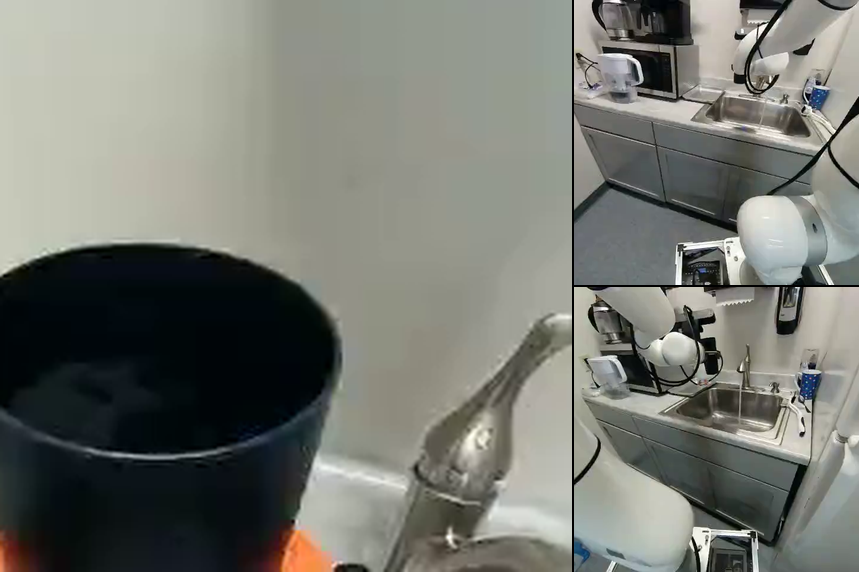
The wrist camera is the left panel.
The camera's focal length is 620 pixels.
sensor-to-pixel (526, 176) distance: 44.6 cm
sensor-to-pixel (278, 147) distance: 45.6 cm
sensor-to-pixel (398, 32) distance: 43.3 cm
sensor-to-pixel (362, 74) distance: 44.1 cm
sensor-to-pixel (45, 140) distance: 47.4 cm
